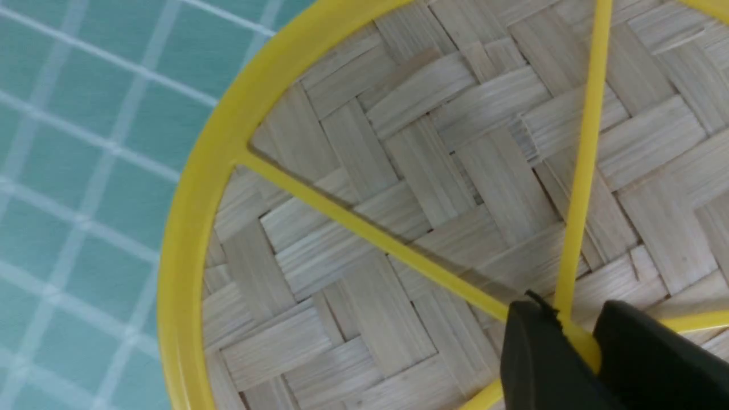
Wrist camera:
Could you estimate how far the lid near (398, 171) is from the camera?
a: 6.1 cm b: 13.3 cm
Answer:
b
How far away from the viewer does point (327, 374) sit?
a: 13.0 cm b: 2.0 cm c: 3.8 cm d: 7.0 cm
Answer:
a
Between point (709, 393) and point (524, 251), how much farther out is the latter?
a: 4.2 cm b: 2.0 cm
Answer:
a
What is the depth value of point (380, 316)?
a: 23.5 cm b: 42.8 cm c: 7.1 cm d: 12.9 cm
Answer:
d
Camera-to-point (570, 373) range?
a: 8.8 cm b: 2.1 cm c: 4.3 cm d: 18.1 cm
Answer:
a
